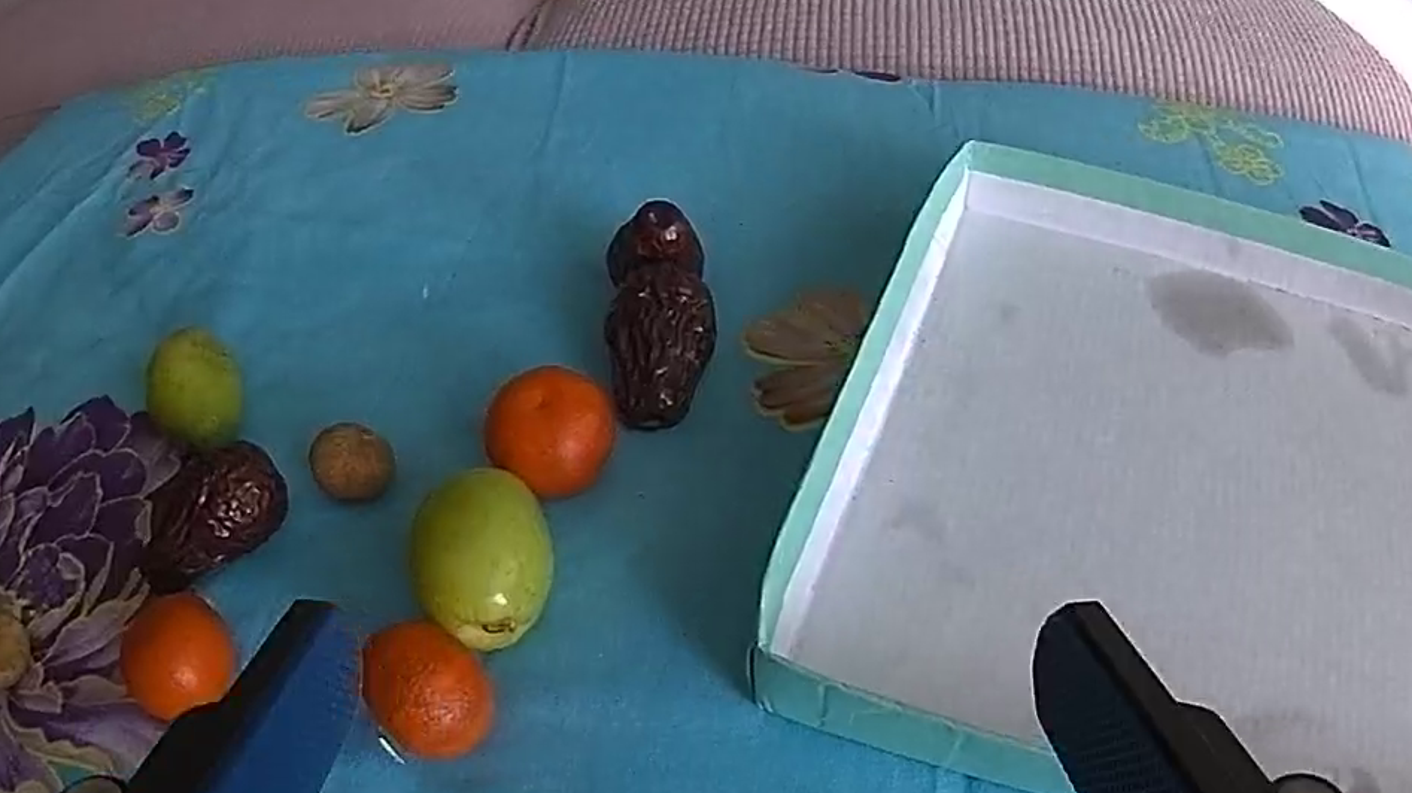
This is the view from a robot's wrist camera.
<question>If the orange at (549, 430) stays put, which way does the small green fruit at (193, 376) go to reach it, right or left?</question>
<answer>Right.</answer>
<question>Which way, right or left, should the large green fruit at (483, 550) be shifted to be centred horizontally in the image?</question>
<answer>Right.</answer>
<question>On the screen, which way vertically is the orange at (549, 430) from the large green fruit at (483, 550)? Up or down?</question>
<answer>Up.</answer>
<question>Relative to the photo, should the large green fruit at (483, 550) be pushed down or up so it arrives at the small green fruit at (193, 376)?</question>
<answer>Up.</answer>
